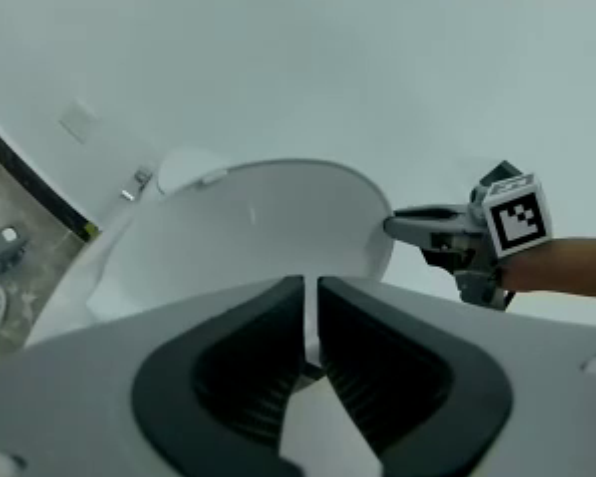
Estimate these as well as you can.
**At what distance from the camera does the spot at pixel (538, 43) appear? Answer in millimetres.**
Somewhere near 559 millimetres.

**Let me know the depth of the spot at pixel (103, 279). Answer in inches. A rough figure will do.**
Maybe 18 inches.

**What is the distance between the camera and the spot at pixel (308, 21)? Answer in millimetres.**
Roughly 533 millimetres from the viewpoint.

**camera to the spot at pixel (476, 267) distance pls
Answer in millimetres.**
Close to 346 millimetres.

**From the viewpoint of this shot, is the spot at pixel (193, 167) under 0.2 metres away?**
No

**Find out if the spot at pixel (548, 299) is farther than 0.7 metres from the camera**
Yes

